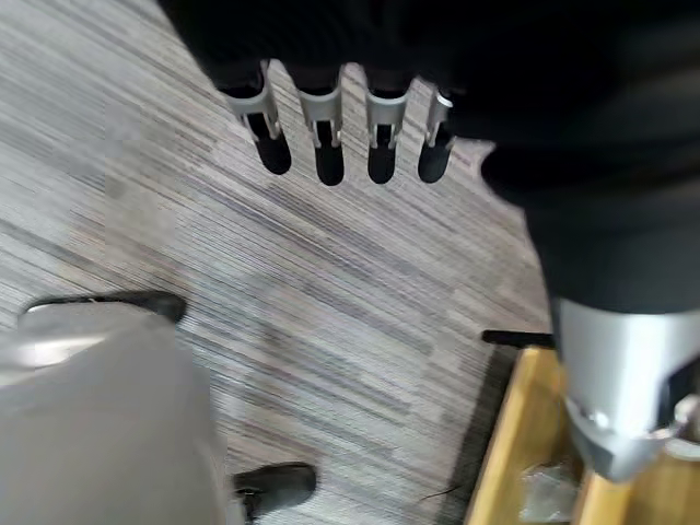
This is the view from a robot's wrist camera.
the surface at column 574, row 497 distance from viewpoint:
61.8 centimetres.
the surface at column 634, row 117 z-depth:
5.1 centimetres.
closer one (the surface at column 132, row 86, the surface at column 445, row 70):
The surface at column 445, row 70.
